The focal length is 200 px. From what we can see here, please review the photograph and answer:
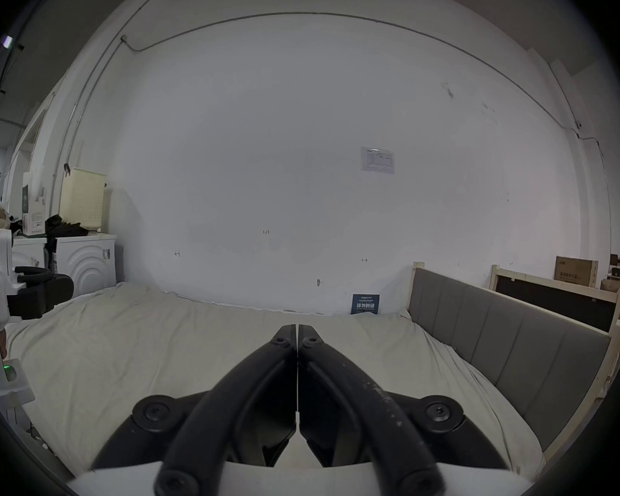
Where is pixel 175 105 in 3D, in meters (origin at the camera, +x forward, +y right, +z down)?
(1.131, -1.093, -1.155)

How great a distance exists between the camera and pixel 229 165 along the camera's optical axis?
1187mm

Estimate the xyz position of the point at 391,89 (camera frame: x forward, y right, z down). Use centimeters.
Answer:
(114.0, 63.0, -118.3)

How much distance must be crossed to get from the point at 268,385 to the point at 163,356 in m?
0.747

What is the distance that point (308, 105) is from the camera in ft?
3.791

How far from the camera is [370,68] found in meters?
1.121

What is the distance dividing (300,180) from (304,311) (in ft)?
2.679

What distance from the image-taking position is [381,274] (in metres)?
1.238

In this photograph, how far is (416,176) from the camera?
1197mm

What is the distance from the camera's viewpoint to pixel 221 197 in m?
1.202

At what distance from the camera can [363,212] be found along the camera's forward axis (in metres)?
1.214

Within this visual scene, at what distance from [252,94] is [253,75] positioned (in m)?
0.201

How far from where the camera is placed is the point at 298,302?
124.4 cm

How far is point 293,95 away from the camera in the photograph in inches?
45.11

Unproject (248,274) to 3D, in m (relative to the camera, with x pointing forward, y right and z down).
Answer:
(1.232, -0.385, 0.167)

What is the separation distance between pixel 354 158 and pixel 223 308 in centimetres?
121.3

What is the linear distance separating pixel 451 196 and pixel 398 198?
44.7 centimetres

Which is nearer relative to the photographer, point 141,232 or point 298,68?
point 298,68

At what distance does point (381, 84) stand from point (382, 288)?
1.492 meters
